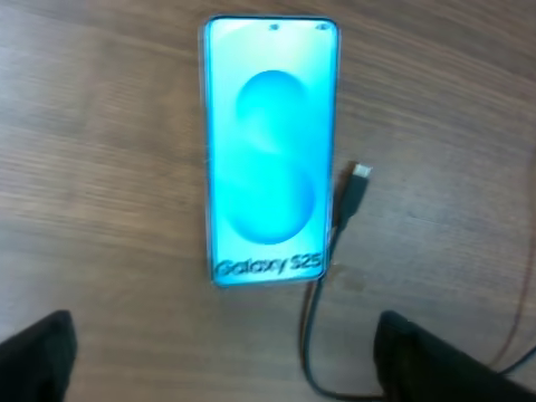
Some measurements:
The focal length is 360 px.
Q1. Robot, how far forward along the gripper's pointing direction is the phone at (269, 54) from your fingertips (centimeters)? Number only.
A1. 12.5

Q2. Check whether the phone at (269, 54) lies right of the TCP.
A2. Yes.

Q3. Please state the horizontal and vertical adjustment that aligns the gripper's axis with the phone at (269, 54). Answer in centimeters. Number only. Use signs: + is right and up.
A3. [2.1, 5.9]

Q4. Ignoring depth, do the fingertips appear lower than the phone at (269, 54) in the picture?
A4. Yes.

